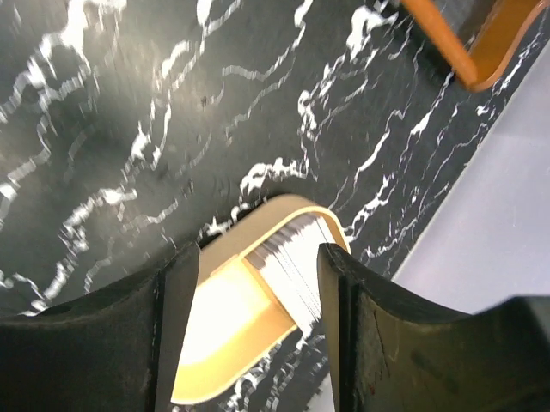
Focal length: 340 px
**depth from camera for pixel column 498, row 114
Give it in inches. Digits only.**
16.2

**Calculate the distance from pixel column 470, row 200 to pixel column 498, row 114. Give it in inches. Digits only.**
4.4

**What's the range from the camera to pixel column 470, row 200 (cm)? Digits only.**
44.2

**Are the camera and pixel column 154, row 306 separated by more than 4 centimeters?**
Yes.

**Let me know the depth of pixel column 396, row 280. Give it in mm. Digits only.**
453

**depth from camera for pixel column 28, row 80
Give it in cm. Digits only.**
18.4

